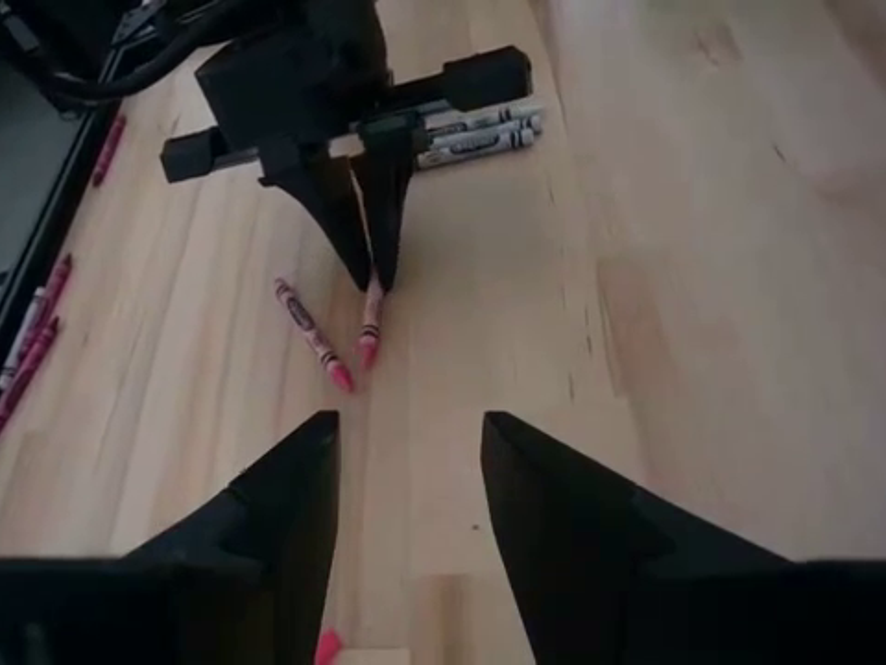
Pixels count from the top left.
1. If this photo were rotated 180 degrees, would the silver-grey crayon seen at [497, 145] end up to the right or left of the red-pink crayon seen at [333, 366]?
left
2. Which would be the incorrect pick if the instruction was 'take the one on the right in this view', the red-pink crayon seen at [333, 366] or the silver-grey crayon seen at [497, 145]?
the red-pink crayon
